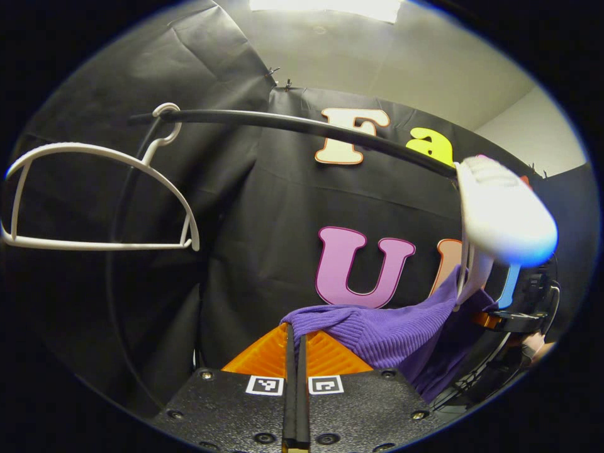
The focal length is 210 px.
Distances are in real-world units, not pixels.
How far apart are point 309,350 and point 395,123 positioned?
0.888 m

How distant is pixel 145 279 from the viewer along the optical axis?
1.097ft

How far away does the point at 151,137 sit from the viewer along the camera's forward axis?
0.146m

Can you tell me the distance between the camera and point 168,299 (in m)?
0.414

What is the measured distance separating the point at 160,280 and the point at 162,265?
0.152ft

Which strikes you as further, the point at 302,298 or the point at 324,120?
the point at 324,120

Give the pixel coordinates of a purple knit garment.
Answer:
(391, 334)

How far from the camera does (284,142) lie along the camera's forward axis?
25.64 inches

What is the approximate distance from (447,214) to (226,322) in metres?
0.827

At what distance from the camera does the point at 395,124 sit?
66.3 centimetres

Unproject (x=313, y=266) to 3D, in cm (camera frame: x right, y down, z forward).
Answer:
(3.3, 13.2, 57.6)

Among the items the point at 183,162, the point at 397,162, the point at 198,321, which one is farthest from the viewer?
the point at 397,162

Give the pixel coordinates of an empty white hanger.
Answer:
(97, 195)

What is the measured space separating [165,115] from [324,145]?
0.586 m

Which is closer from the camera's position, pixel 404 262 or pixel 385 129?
pixel 404 262

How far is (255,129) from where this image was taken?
62.1 cm

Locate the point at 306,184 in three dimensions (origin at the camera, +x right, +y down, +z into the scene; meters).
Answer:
(0.013, -0.152, 0.632)

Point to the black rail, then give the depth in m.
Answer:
[298, 123], 0.167 m

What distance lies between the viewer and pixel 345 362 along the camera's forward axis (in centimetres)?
8.0

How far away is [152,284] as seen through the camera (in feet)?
1.168
